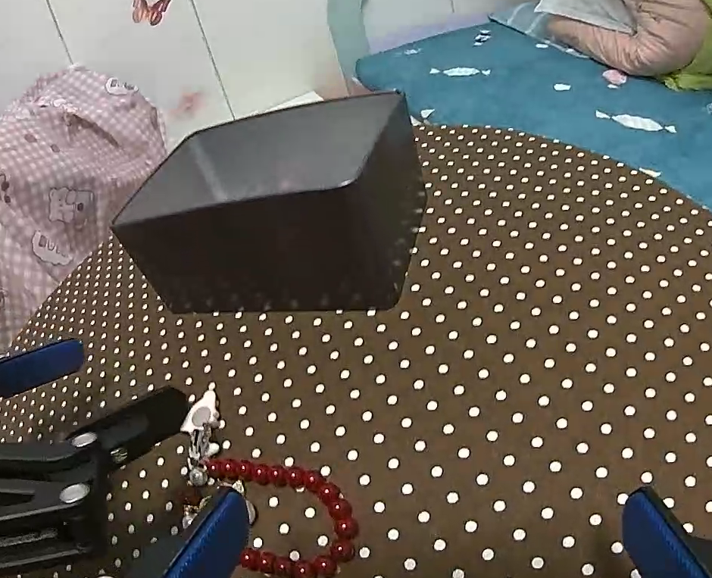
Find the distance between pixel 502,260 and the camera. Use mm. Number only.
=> 217
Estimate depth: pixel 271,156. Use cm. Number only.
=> 21.1
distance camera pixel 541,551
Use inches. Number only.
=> 4.8
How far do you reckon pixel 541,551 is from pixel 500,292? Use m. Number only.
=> 0.115
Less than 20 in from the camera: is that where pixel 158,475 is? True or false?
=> True
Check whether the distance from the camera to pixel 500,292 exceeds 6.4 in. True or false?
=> True
